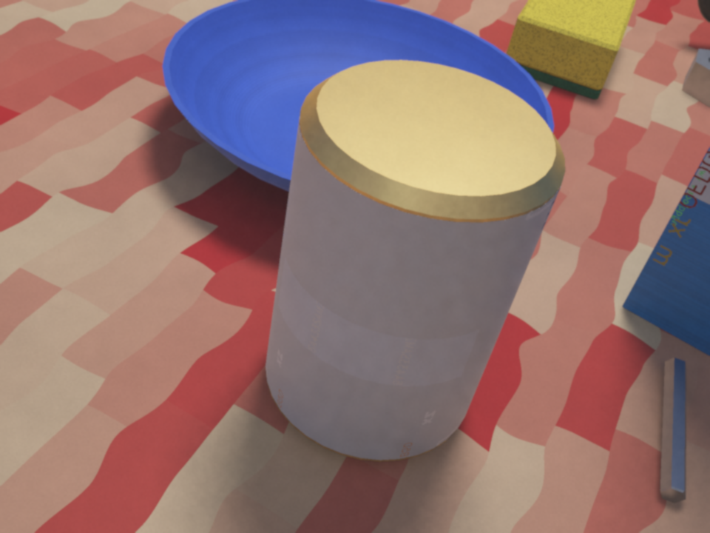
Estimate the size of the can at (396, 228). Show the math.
Physical span ≈ 12.5 cm
Edges: (309, 438), (462, 70)
Span in pixels = √((462 − 309)² + (438 − 70)²) = 399 px
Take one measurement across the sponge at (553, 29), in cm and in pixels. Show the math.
Physical span ≈ 6.1 cm
Edges: (517, 17), (617, 51)
Span in pixels = √((617 − 517)² + (51 − 17)²) = 106 px
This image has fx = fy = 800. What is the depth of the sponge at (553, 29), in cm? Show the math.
Distance = focal length × physical span / span in pixels = 800 × 6.1 / 106 = 46.0 cm
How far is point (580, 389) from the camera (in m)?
0.302
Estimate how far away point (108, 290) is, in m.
0.300
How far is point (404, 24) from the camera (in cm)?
44.7
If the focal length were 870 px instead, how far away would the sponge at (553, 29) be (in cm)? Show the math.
Distance = focal length × physical span / span in pixels = 870 × 6.1 / 106 = 50.1 cm
